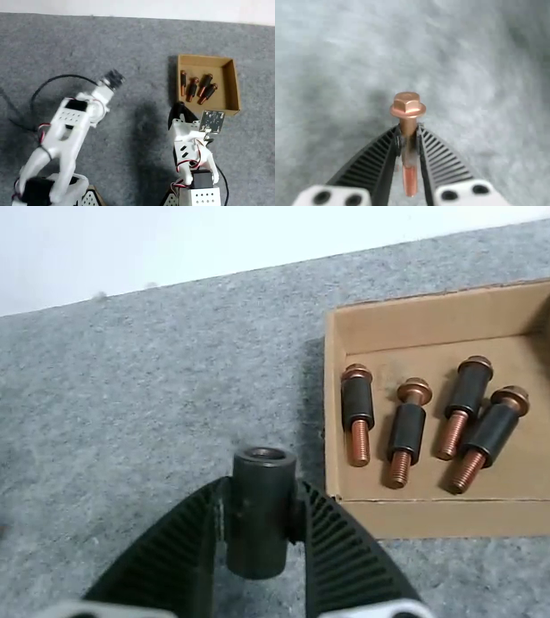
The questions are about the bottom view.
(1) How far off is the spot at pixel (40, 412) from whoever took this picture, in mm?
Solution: 333 millimeters
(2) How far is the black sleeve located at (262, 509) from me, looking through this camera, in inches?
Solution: 4.8 inches
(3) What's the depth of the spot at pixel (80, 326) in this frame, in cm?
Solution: 42.4 centimeters
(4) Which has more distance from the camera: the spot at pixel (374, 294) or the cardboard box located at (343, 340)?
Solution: the spot at pixel (374, 294)
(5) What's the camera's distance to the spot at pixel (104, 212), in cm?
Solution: 40.0 centimeters
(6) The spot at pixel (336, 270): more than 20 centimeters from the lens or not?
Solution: yes
